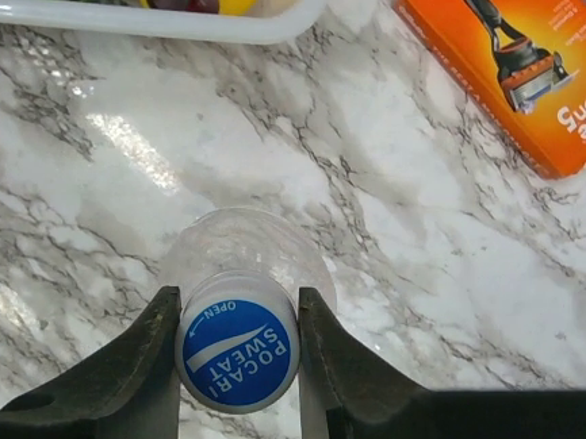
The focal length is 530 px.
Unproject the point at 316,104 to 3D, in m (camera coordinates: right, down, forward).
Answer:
(0.016, -0.082, 0.385)

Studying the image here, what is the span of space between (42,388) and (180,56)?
0.326 m

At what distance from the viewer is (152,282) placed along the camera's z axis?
1.196ft

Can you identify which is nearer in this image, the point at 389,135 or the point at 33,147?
the point at 33,147

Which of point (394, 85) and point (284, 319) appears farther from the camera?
point (394, 85)

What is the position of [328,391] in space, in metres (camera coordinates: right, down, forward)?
(0.005, 0.026, 0.081)

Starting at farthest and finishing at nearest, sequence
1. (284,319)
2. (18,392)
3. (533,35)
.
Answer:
(533,35) → (18,392) → (284,319)

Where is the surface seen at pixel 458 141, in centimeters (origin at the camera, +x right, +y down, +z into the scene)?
(12.1, -5.8, 39.9)

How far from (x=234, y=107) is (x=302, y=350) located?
27.8 cm

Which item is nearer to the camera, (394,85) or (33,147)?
(33,147)

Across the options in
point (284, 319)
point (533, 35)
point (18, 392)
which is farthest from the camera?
point (533, 35)

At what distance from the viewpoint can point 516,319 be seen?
40.2 centimetres

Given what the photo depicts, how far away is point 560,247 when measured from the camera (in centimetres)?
40.9

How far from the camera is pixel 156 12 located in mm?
265

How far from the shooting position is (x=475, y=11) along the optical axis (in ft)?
1.256

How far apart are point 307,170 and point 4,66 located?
22.2cm

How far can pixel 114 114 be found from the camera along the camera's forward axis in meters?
0.364

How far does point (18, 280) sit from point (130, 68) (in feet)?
0.544

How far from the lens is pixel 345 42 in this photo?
389 millimetres

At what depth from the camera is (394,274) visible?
39.0 cm

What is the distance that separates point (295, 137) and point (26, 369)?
0.247 metres

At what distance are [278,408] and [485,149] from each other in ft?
0.797

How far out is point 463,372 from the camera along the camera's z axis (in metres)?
0.395
